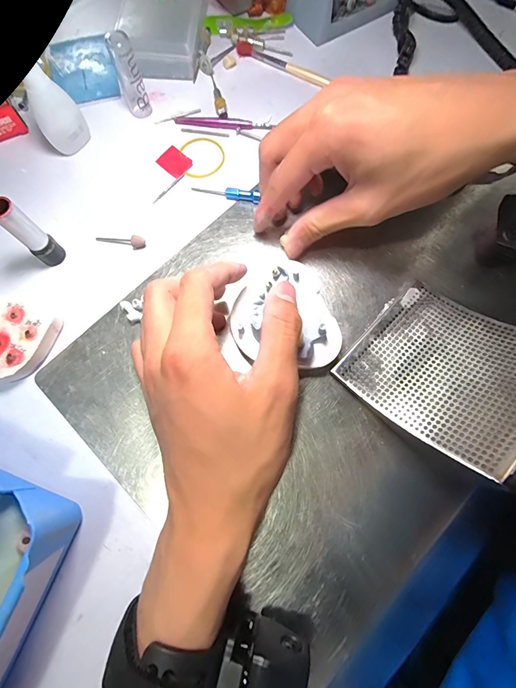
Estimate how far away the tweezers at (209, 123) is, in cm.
29.2
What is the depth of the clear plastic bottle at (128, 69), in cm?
27.2
